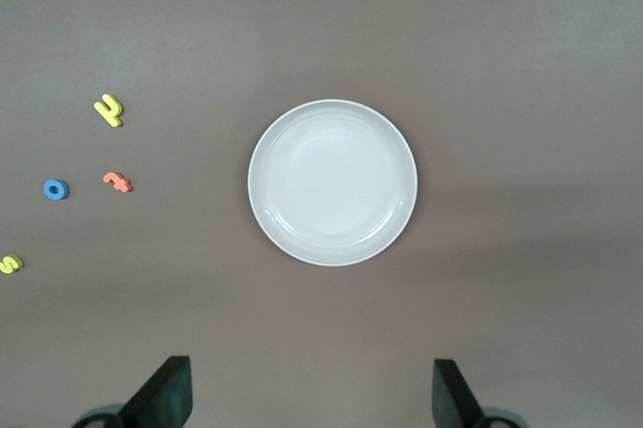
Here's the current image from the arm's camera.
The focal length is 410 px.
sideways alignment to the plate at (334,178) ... 0.4 centimeters right
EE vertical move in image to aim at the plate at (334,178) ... up
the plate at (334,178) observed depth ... 50.0 centimeters
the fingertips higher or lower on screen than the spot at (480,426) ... higher
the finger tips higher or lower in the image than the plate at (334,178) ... lower
